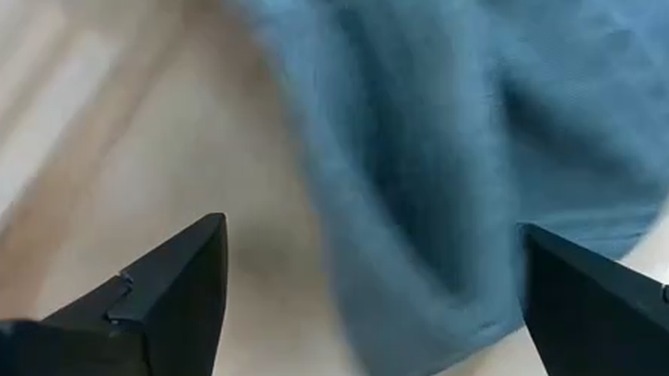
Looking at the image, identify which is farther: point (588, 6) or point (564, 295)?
point (588, 6)

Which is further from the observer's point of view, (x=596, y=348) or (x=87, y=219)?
(x=87, y=219)

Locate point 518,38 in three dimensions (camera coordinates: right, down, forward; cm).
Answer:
(4.6, -3.7, 11.7)

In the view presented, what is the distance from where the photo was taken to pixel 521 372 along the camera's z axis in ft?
0.475

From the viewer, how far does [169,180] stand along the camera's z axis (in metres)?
0.121

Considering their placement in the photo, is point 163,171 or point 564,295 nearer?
point 564,295

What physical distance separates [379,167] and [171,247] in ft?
0.149

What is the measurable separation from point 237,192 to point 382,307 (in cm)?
4.8

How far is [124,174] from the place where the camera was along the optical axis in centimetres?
11.9

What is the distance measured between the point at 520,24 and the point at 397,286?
0.234 feet

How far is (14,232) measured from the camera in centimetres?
11.4

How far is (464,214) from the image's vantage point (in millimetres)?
97

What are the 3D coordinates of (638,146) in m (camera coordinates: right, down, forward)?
(0.080, -0.011, 0.124)

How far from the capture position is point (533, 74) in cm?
11.7

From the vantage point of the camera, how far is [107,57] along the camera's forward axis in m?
0.118

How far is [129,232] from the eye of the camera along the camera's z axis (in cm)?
11.9

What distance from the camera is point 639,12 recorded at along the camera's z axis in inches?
4.74

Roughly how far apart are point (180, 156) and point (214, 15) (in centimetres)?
3.7

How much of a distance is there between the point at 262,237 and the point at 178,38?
0.180 feet

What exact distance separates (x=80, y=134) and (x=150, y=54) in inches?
1.00

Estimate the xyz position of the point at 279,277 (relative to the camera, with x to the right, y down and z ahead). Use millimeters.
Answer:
(-14, 23, 128)
